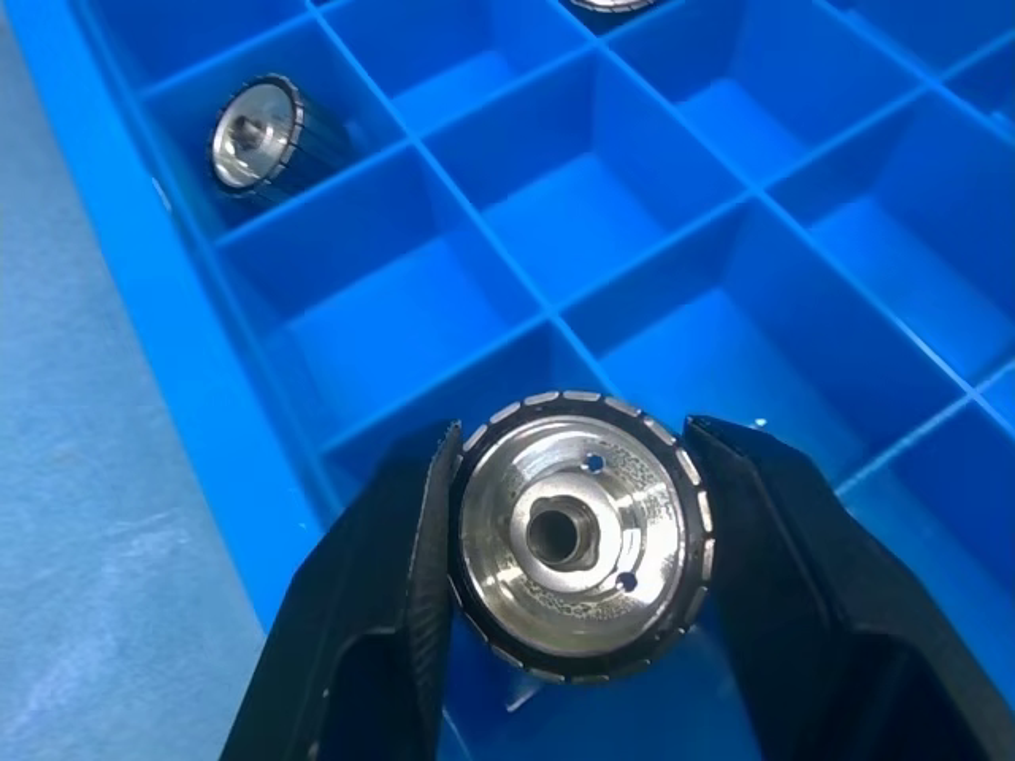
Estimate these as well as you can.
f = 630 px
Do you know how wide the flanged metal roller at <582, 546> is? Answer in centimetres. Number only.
3.7

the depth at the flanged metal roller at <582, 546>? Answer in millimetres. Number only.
87

